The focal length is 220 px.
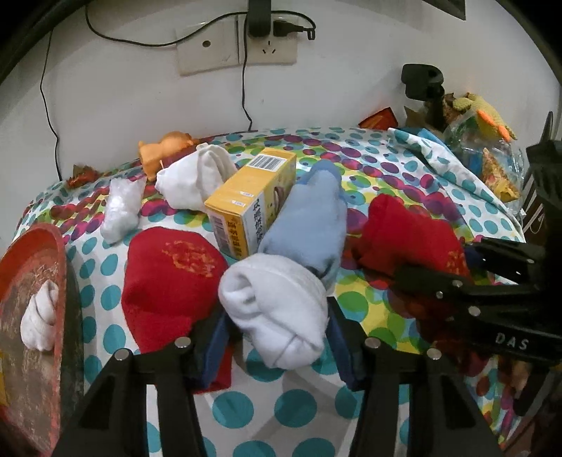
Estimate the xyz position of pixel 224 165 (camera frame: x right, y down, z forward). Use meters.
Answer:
(-0.048, -0.070, 0.181)

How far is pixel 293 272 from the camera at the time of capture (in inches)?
3.69

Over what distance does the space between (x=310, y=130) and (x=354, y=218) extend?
206 millimetres

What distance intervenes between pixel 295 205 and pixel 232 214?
43 millimetres

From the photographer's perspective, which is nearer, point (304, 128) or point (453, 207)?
point (453, 207)

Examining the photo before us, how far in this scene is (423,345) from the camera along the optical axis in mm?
114

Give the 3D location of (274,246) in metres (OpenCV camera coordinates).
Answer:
(-0.002, 0.002, 0.129)

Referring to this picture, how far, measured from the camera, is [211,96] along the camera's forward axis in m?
0.255

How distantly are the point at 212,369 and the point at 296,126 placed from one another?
0.362 meters

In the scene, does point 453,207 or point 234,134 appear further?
point 234,134

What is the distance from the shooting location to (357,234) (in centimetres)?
17.9

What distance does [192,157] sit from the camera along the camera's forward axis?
0.159m

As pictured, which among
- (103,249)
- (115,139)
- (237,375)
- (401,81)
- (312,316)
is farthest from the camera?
(401,81)

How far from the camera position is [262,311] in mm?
84

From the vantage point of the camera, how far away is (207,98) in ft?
0.842

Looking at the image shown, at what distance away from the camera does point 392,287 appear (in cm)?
14.6

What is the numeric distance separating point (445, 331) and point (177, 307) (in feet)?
0.588

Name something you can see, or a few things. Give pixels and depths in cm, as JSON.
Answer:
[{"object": "blue sock", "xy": [309, 221], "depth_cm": 12.8}, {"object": "rolled white sock", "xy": [276, 309], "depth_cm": 8.2}]
